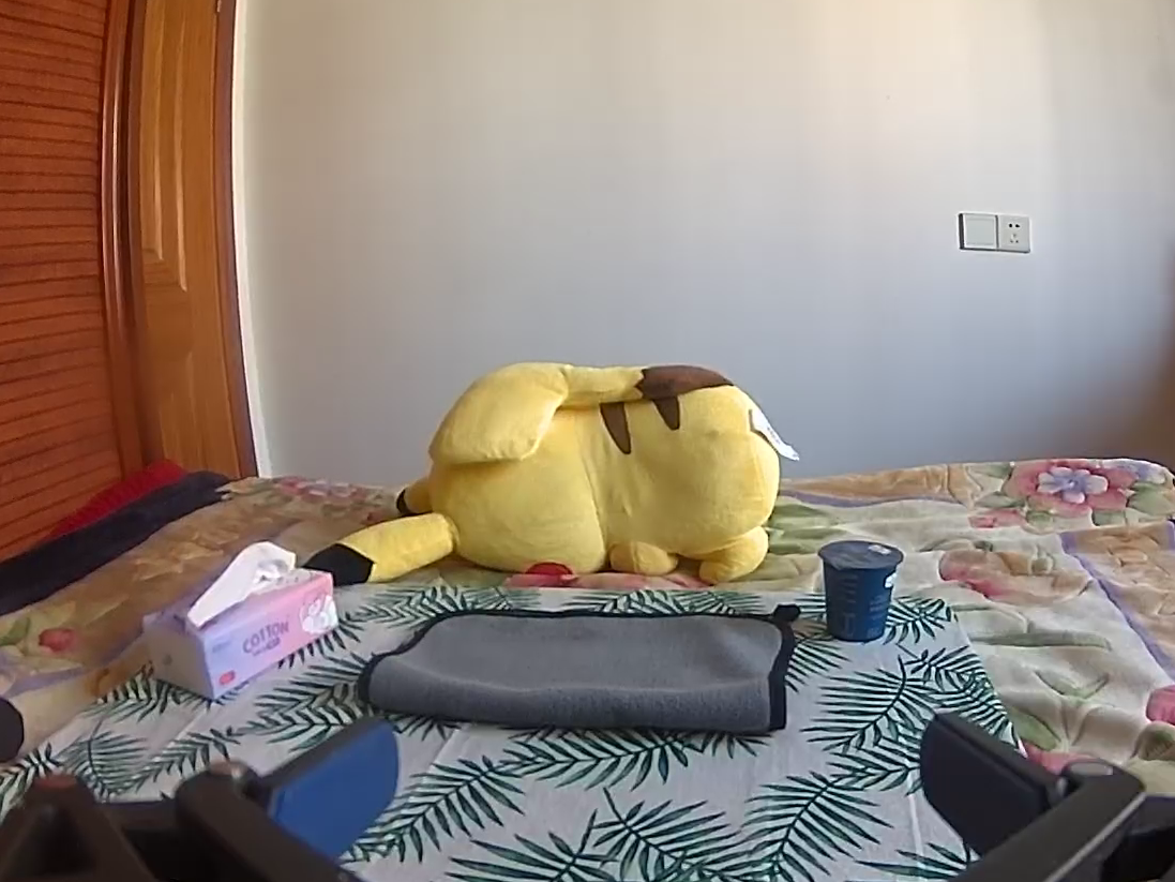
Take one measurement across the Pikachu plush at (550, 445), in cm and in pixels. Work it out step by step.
Actual size ≈ 20.7 cm
Edges: (550, 364), (551, 561)
Size in the image = sqrt((551 - 550)^2 + (561 - 364)^2) = 197 px
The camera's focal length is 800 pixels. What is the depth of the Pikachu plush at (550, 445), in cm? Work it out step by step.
Distance from the camera = focal length * actual size / size in the image = 800 * 20.7 / 197 = 84.1 cm
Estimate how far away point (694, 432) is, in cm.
78.6
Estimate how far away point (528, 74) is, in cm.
158.3
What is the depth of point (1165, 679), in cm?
52.3
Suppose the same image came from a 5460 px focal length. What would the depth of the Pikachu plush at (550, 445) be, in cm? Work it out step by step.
Distance from the camera = focal length * actual size / size in the image = 5460 * 20.7 / 197 = 573.7 cm
